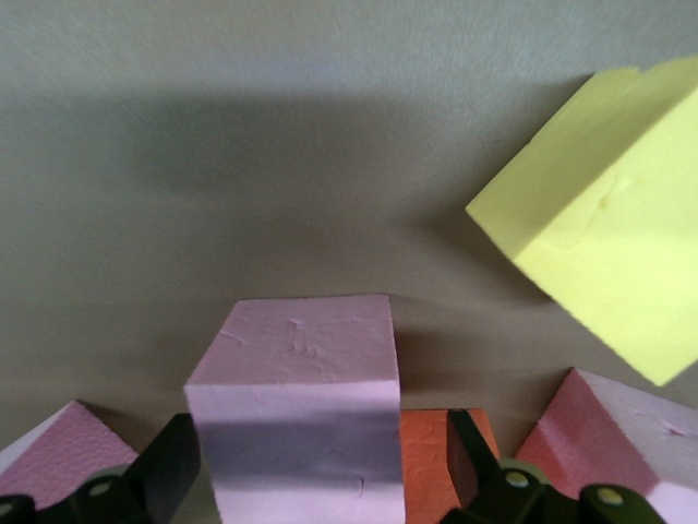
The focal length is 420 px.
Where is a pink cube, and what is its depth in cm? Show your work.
Location: (295, 404)
Endpoints: (193, 417), (399, 408)
Apparent size = sqrt((399 - 193)**2 + (417 - 408)**2) = 206 px
Physical size ~ 6.2 cm
Distance = focal length * physical size / apparent size = 420 * 6.2 / 206 = 12.6 cm
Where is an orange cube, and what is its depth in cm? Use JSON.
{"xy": [424, 453], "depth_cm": 17.1}
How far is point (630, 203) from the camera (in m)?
0.099
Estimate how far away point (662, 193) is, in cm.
9.7
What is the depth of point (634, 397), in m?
0.177
